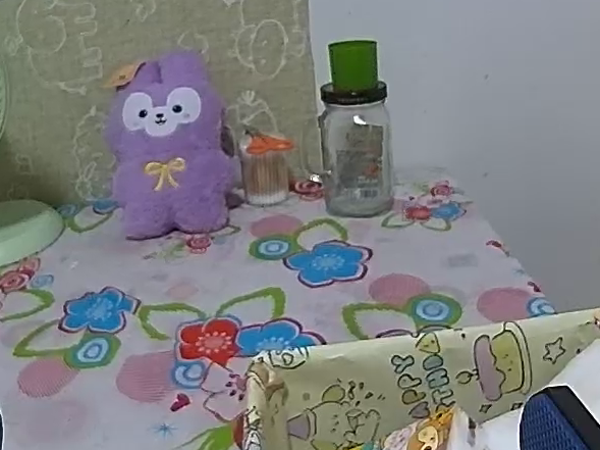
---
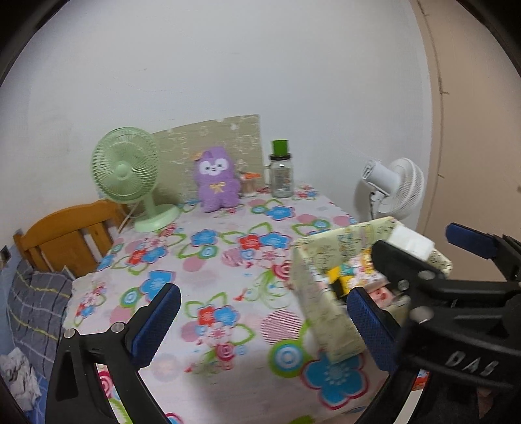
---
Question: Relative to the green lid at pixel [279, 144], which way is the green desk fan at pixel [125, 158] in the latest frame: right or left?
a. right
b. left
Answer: b

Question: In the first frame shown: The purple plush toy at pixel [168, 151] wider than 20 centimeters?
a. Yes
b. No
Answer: b

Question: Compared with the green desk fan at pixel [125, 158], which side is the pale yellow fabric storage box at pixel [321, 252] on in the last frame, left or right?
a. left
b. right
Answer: b

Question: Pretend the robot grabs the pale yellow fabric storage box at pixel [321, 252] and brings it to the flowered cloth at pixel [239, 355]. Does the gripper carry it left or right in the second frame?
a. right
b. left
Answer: b

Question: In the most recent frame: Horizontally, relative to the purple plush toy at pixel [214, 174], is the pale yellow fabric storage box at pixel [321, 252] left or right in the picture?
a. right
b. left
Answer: a

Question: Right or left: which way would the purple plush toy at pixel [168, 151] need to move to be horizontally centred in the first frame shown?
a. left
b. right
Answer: b

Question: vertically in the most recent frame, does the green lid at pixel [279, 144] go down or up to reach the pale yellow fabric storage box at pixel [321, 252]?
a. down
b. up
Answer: a

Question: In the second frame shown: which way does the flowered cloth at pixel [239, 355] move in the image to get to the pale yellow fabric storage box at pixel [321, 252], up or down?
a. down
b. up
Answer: b

